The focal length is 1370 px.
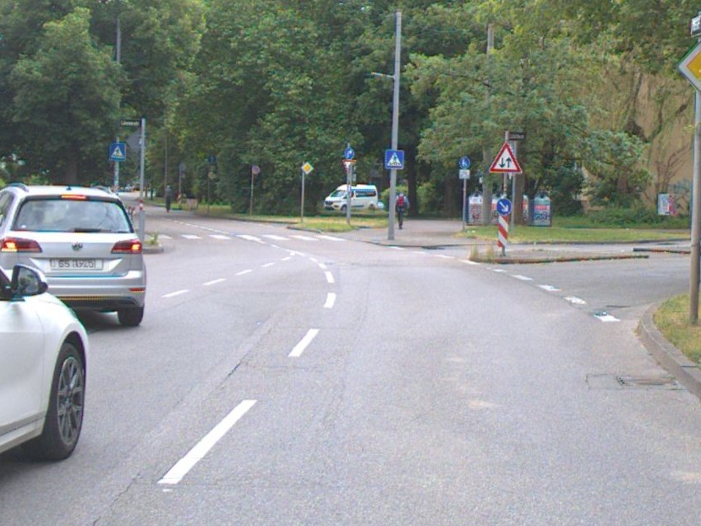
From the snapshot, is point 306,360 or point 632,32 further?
point 632,32

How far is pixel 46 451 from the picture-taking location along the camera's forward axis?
7.79 meters

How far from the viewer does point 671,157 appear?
74194 mm

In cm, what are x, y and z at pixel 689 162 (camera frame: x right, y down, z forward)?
(1866, -525, 7372)

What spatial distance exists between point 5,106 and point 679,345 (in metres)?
41.3

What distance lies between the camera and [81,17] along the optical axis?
47.9 meters

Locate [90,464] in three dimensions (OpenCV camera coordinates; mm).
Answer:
(-1485, 1107, 8163)

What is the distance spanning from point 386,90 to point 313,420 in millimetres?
69122

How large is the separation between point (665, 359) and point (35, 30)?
40.5m

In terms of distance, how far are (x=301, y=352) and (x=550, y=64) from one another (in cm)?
3944

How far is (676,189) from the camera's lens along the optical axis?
74196 millimetres

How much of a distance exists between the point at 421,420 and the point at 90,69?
40224mm

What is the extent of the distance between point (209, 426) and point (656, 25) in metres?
21.6

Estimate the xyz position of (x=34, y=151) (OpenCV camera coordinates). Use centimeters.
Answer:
(-1246, -426, 5587)

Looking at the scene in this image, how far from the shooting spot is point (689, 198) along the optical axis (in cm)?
7377

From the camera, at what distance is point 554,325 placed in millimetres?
16928

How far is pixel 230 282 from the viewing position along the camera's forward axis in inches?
959

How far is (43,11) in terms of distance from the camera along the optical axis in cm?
5023

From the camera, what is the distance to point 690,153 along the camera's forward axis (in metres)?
73.6
